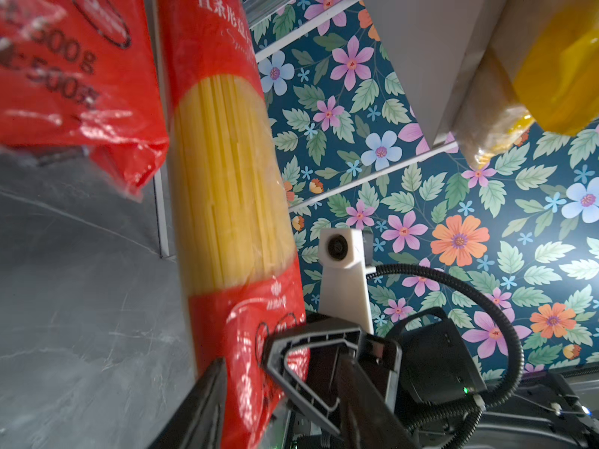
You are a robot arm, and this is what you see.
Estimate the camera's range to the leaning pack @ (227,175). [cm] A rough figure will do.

roughly 12cm

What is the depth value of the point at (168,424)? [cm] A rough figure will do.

roughly 6cm

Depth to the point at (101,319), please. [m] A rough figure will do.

roughly 0.22m

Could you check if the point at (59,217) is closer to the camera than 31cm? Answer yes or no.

yes

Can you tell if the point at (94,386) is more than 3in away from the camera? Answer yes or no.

yes

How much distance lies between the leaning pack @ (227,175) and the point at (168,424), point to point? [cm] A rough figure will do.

roughly 9cm

